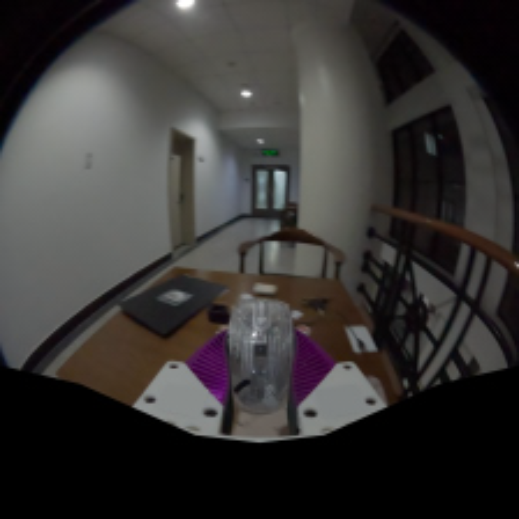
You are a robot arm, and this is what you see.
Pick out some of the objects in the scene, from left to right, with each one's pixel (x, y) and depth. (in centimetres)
1. black laptop: [167, 306]; 53.5 cm
2. small black box: [218, 313]; 50.1 cm
3. small white box: [265, 288]; 67.2 cm
4. glass double door: [269, 184]; 644.9 cm
5. wooden chair: [288, 235]; 144.3 cm
6. white card: [353, 332]; 45.8 cm

